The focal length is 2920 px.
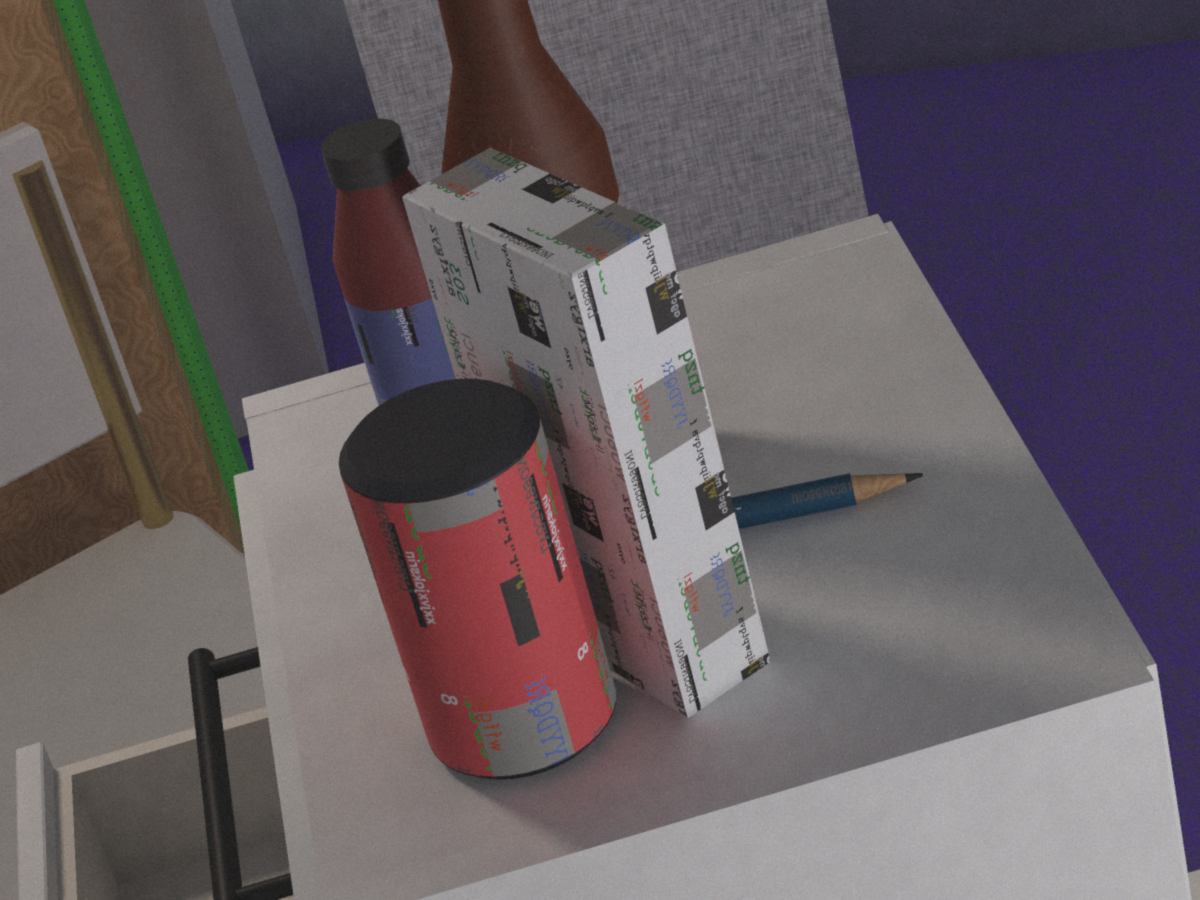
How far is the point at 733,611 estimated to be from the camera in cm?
97.3

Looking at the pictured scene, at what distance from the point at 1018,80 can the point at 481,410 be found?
120.71 inches

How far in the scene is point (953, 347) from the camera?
1.131m

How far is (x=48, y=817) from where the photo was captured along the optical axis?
122.1cm

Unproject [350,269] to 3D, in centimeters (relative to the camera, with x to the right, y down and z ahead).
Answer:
(-9.1, -6.6, 107.0)

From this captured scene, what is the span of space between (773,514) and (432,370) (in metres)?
0.140

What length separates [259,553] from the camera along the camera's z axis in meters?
1.154

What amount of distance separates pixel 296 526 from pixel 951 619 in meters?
0.275

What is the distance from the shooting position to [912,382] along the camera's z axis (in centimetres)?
111.7

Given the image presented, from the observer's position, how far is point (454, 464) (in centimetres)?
91.0

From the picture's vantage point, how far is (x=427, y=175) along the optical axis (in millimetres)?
2613

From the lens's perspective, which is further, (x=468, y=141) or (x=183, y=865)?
(x=183, y=865)

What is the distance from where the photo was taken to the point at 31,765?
1244 millimetres

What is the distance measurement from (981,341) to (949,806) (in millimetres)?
2473

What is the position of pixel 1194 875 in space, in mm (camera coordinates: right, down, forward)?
(328, 235, 1612)

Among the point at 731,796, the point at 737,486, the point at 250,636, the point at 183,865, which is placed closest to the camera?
the point at 731,796

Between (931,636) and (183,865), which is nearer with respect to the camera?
(931,636)

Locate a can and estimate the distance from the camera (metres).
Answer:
(479,577), 0.922 metres
